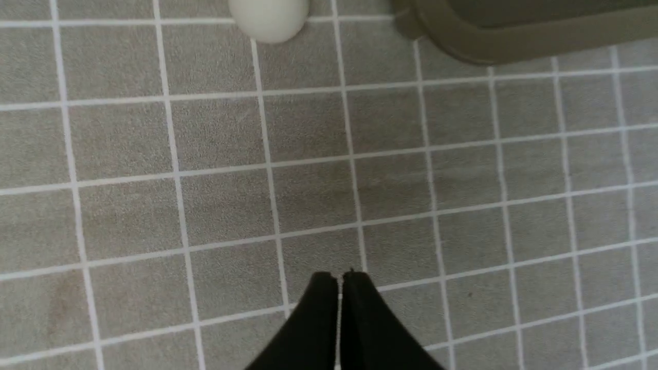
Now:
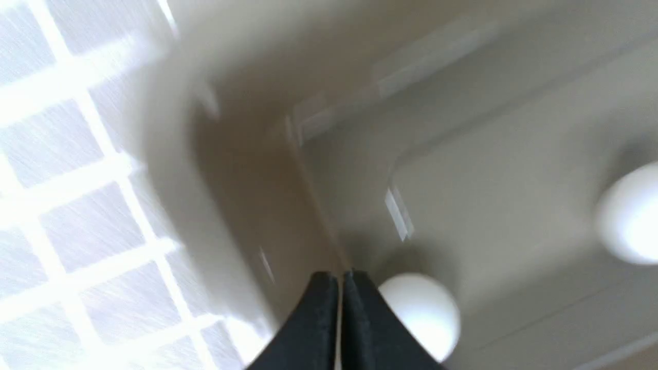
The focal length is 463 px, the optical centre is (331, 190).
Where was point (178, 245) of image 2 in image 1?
out of view
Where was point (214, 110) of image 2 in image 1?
out of view
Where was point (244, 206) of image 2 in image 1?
out of view
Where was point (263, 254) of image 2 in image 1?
out of view
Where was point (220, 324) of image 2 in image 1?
out of view
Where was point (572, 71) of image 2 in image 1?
out of view
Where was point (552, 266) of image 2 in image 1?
out of view
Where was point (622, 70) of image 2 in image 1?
out of view
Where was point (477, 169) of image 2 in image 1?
out of view
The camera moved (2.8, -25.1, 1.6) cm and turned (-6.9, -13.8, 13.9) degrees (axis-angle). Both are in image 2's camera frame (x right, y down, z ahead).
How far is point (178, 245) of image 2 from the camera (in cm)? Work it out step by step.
In image 1: out of view, so can't triangulate
Depth by eye ≈ 21.6 cm
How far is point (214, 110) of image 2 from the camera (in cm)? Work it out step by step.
In image 1: out of view, so can't triangulate
Depth by eye ≈ 20.3 cm
